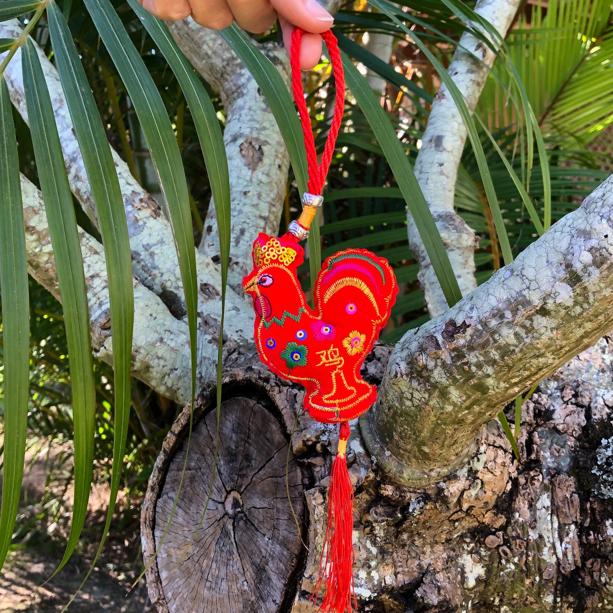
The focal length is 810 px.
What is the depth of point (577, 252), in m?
0.34
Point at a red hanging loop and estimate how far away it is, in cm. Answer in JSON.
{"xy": [303, 112], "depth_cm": 38.5}
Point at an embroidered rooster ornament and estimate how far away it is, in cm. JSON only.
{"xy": [323, 326], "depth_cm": 42.5}
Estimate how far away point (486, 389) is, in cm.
37.6
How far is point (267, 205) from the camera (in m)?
0.60
